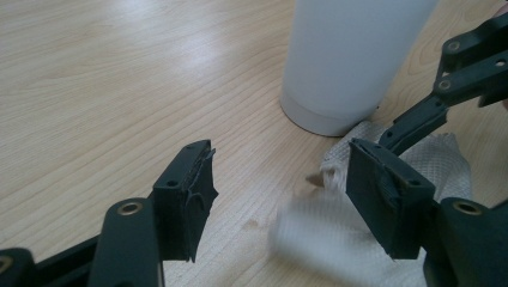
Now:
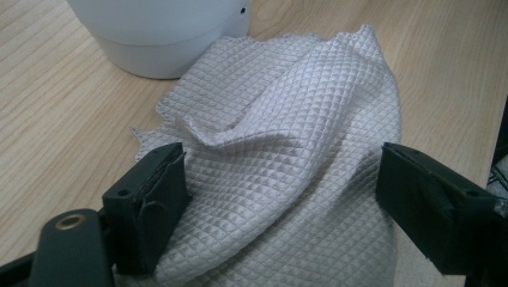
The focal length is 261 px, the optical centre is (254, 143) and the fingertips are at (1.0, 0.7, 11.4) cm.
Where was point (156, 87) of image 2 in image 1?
[315, 139]
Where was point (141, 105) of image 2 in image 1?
[306, 147]
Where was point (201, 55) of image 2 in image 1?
[353, 127]
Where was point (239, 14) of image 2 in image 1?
[374, 109]
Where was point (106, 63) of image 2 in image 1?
[284, 117]
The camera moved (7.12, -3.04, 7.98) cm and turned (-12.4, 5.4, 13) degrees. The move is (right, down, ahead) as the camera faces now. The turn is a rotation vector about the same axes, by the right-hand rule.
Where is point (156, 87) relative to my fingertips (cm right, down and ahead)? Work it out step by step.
Same point in image 1: (315, 139)
Lens distortion: small
Without the rotation = (315, 139) rotated by (12.4, -5.4, -13) degrees = (282, 71)
Parallax in x = 282 - 156 = 126 px
Pixels from centre = 282 - 254 = 28 px
Depth = (focal length * move right - pixels from centre * move ahead) / parallax = (261 * 7.12 - 28 * 7.98) / 126 = (1858.32 - 223.44) / 126 = 1634.88 / 126 = 13.0 cm
Right of the camera = (x - centre x) * depth / focal length = (156 - 254) * 13.0 / 261 = -4.9 cm
Down from the camera = (y - centre y) * depth / focal length = (87 - 143) * 13.0 / 261 = -2.8 cm
Offset = (right, down, depth) - fingertips = (-4.9, -2.8, 13.0) - (1.0, 0.7, 11.4) = (-5.9, -3.5, 1.6) cm
If I closed now, would that point be between the fingertips? no
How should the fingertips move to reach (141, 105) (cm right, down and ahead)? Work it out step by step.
Same point in image 1: (306, 147)
Lens distortion: small
Without the rotation = (306, 147) rotated by (12.4, -5.4, -13) degrees = (275, 81)
Parallax in x = 275 - 141 = 134 px
Pixels from centre = 275 - 254 = 21 px
Depth = (focal length * move right - pixels from centre * move ahead) / parallax = (261 * 7.12 - 21 * 7.98) / 134 = (1858.32 - 167.58) / 134 = 1690.74 / 134 = 12.6 cm
Right of the camera = (x - centre x) * depth / focal length = (141 - 254) * 12.6 / 261 = -5.5 cm
Down from the camera = (y - centre y) * depth / focal length = (105 - 143) * 12.6 / 261 = -1.8 cm
Offset = (right, down, depth) - fingertips = (-5.5, -1.8, 12.6) - (1.0, 0.7, 11.4) = (-6.5, -2.5, 1.2) cm
If I closed now, would that point be between the fingertips? no
